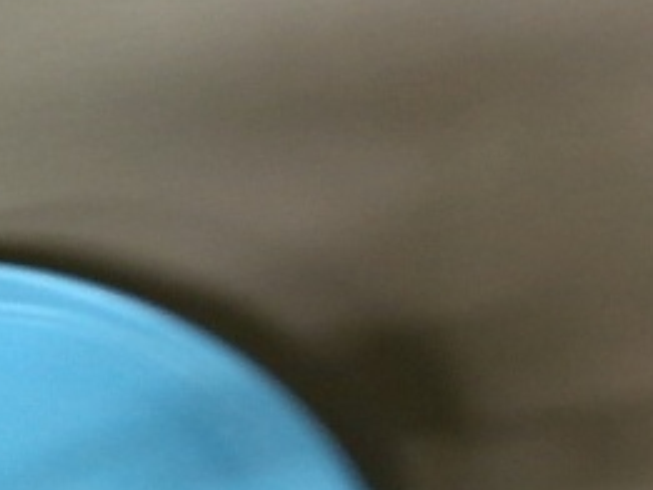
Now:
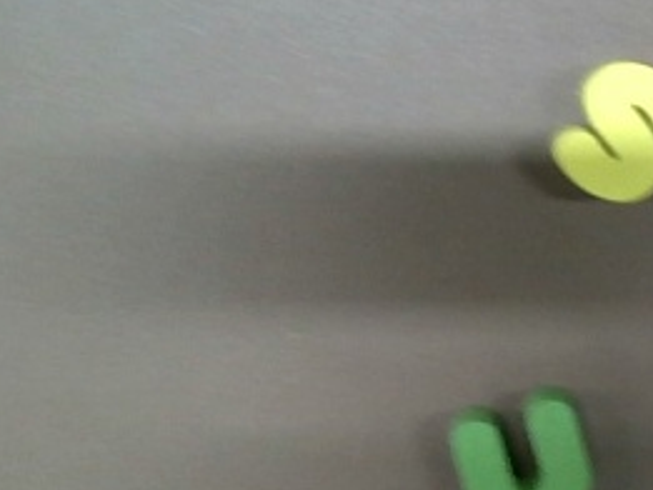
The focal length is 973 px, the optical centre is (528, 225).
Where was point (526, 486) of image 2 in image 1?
out of view
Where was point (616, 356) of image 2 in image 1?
out of view
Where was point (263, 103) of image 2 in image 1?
out of view
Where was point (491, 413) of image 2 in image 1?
out of view
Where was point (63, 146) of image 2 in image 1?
out of view
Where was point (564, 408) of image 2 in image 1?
out of view
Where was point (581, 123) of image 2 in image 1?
out of view
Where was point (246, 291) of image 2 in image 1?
out of view
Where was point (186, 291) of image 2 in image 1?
out of view
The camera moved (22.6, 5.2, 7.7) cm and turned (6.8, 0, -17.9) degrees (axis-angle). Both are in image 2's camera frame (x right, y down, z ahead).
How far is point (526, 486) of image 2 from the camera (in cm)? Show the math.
Match in image 1: out of view, so can't triangulate
Depth by eye ~ 18.5 cm
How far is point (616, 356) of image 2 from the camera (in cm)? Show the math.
Match in image 1: out of view, so can't triangulate
Depth by eye ~ 18.4 cm
